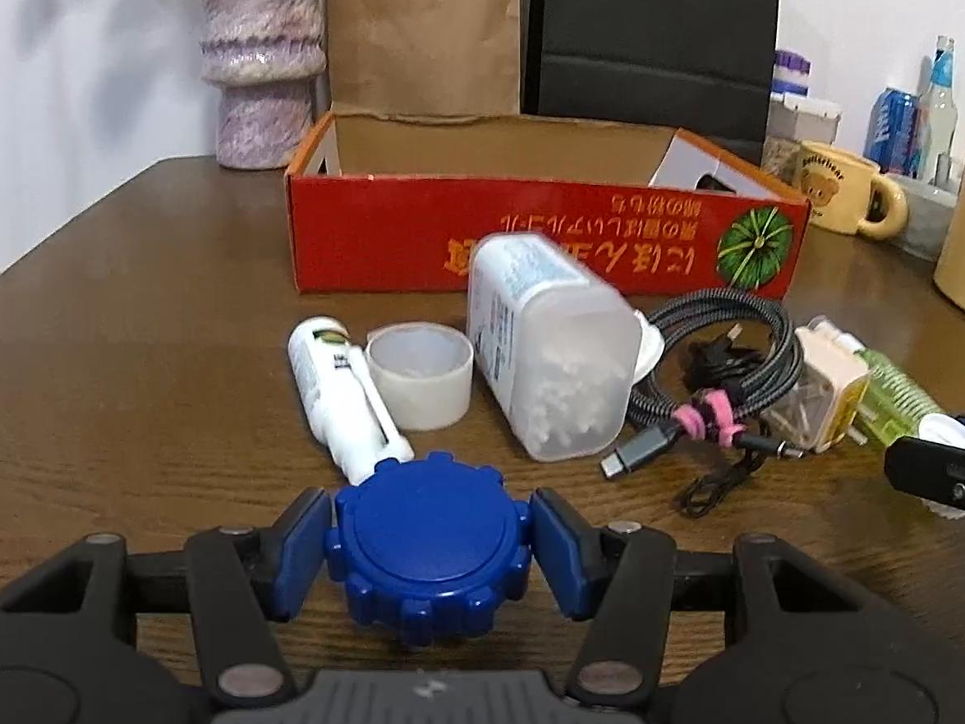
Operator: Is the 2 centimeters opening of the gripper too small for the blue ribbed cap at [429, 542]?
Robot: yes
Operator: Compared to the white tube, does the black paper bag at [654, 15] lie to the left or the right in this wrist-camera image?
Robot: right
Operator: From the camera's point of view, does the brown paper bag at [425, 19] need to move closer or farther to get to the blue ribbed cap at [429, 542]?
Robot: closer
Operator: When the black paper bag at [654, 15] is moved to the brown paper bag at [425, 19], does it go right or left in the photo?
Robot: left
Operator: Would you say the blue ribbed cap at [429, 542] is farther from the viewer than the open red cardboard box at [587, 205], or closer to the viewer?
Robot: closer
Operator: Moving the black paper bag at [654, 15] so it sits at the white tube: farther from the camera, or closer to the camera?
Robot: closer
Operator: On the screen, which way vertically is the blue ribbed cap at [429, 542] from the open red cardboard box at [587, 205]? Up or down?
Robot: down
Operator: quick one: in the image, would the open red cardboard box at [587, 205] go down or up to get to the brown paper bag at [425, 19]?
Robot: up
